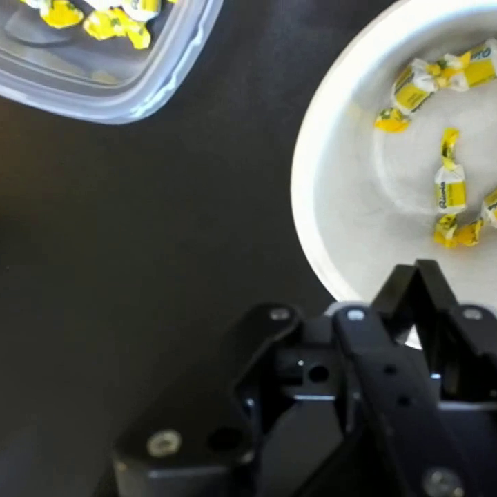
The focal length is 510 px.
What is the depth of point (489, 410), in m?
0.096
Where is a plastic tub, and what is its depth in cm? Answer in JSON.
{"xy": [83, 78], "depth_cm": 23.3}
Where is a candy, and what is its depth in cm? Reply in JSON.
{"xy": [415, 87], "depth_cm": 22.8}
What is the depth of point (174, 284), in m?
0.334
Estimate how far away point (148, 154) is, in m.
0.291
